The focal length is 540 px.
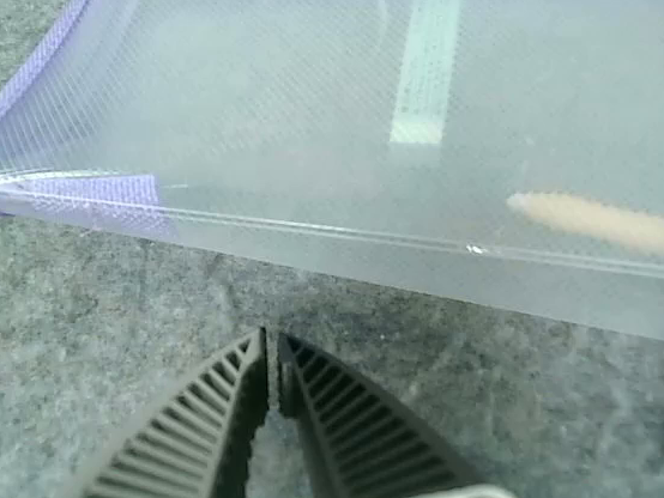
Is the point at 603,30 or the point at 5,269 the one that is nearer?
the point at 5,269

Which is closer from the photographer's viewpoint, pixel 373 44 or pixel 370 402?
pixel 370 402

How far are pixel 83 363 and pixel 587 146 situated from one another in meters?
0.172

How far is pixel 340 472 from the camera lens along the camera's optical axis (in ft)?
0.287

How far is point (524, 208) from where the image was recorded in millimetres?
169

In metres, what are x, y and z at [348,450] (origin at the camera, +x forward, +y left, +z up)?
(0.092, -0.003, -0.034)

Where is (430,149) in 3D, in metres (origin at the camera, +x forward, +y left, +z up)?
(0.181, -0.033, 0.033)

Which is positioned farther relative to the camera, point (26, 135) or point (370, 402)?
point (26, 135)

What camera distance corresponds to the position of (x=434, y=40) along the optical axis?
0.644 feet

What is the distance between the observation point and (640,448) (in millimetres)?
150

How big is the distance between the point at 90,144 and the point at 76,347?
6.9cm

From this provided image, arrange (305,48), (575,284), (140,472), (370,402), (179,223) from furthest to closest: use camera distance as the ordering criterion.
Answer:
(305,48) > (179,223) > (575,284) > (370,402) > (140,472)

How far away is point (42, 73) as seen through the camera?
192 mm

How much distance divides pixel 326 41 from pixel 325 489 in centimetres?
15.6

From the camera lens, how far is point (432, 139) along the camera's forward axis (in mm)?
183

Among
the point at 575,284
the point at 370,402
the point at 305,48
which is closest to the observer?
the point at 370,402

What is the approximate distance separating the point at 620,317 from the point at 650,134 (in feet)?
0.221

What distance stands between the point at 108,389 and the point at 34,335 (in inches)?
1.16

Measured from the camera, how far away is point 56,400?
15.4cm

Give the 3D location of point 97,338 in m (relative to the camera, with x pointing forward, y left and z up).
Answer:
(0.160, 0.070, -0.027)

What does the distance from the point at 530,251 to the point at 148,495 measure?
0.123 metres

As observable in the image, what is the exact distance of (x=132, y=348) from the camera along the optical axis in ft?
0.521

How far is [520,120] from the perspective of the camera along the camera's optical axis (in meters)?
0.185
